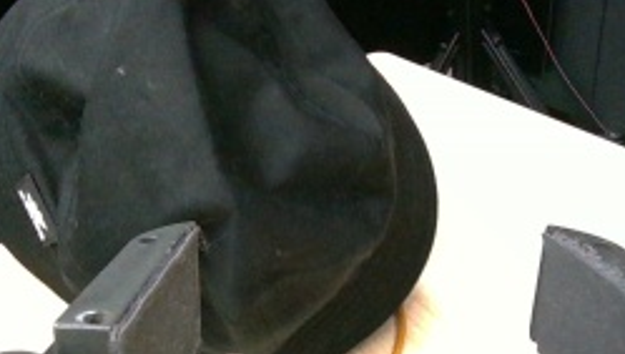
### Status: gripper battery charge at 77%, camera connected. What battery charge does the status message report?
The status message reports a gripper battery charge of 77%.

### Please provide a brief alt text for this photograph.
Black fabric hat on a white table near gripper jaws

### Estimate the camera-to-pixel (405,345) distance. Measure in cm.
34.6

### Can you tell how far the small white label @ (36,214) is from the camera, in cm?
23.6

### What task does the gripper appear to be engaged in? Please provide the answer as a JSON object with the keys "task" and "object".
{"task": "approaching or handling an item on a table", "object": "black fabric hat"}

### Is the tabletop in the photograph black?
No, it is white.

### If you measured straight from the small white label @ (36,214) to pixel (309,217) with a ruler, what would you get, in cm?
12.5

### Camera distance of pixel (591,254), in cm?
8.4

